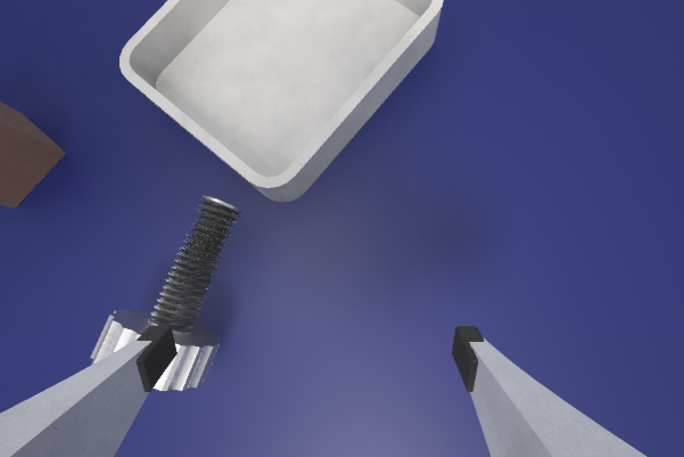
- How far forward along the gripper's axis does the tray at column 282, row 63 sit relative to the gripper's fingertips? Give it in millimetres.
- 132 millimetres
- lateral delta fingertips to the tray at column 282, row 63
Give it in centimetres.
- left 2.8 centimetres
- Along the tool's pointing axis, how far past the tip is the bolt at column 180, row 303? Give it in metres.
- 0.039 metres
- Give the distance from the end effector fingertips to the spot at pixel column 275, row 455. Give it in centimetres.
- 9.5 centimetres
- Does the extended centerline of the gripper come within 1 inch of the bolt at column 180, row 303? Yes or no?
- no
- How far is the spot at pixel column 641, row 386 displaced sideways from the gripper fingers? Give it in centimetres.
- right 15.1 centimetres
